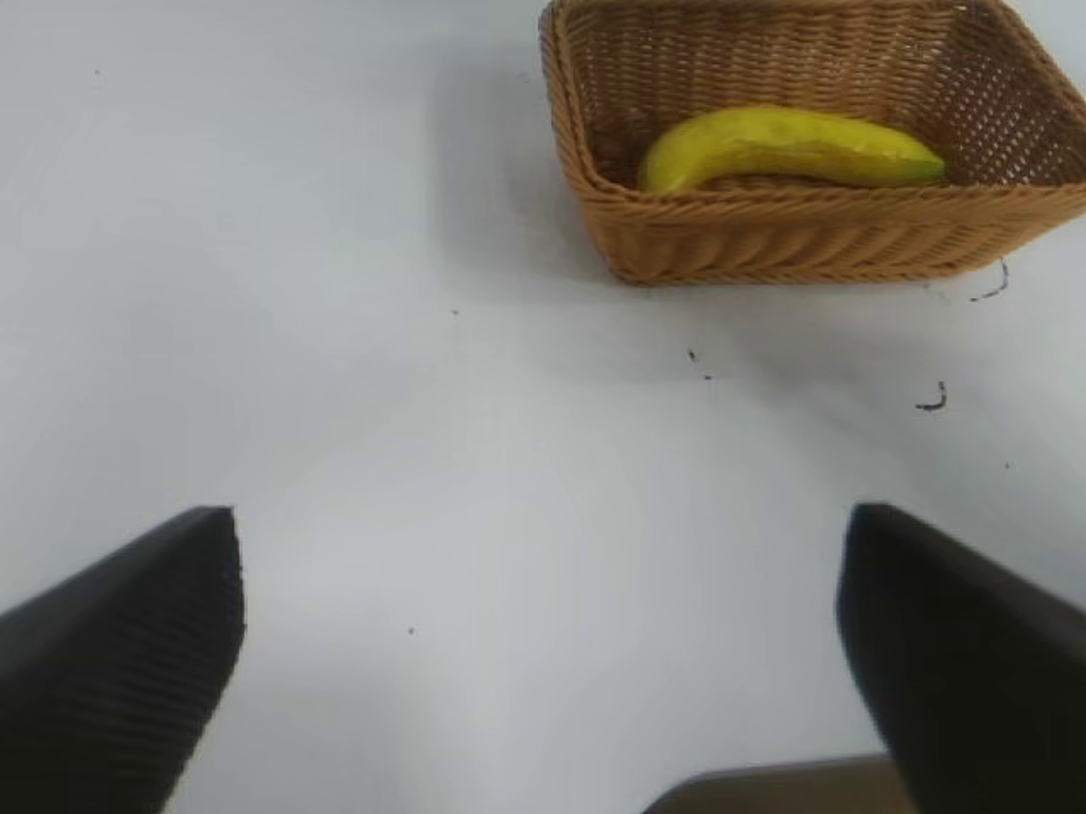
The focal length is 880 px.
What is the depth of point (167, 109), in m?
0.489
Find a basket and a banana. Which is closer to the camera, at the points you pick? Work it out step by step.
Basket: at (798, 246), depth ≈ 40.0 cm
Banana: at (789, 148), depth ≈ 44.4 cm
Depths: 40.0 < 44.4
Closer: basket
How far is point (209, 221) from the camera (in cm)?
44.1
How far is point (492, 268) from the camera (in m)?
0.437
